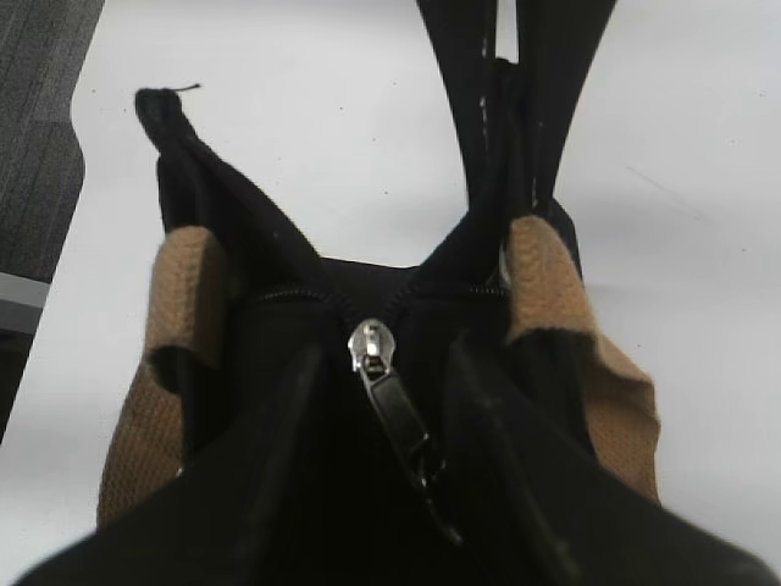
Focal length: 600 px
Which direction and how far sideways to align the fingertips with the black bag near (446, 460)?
right by 0.011 metres
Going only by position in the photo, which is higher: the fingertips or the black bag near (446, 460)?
the fingertips
